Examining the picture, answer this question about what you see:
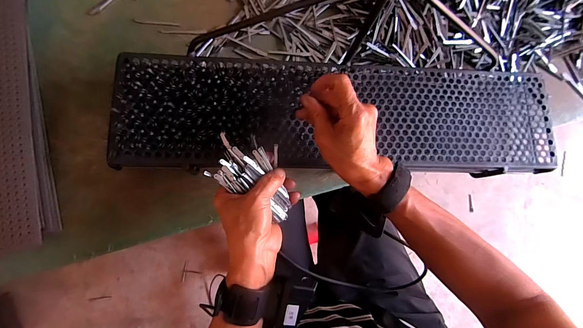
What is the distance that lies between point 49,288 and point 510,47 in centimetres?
129.3

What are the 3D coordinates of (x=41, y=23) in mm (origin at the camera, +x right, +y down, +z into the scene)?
(-366, -206, 419)

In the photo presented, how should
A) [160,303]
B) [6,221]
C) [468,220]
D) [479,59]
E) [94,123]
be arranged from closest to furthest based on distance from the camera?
[6,221] < [94,123] < [479,59] < [160,303] < [468,220]

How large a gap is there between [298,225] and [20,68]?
0.46 metres

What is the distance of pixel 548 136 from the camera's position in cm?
41.0

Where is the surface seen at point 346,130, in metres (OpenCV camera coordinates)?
(0.055, -0.034, 0.286)

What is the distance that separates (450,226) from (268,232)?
0.20m

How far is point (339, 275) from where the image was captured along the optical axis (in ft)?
1.49

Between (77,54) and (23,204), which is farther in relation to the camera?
(77,54)

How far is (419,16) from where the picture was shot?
45.6 cm

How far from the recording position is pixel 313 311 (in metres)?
0.39

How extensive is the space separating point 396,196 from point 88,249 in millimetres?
404

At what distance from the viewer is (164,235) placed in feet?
1.33

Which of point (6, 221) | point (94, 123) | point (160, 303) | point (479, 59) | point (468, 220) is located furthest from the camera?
point (468, 220)

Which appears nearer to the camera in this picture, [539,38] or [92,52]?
[92,52]

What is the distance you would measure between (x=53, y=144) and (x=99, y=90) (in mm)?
99

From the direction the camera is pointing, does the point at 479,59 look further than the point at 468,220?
No

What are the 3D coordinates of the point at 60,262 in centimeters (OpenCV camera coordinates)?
(-30.6, 13.1, 38.0)

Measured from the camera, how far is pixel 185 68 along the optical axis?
36.5 centimetres

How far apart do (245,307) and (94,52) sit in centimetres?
43.3

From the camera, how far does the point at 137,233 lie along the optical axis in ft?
1.31

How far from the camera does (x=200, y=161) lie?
1.172 feet

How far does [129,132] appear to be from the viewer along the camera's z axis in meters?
0.35
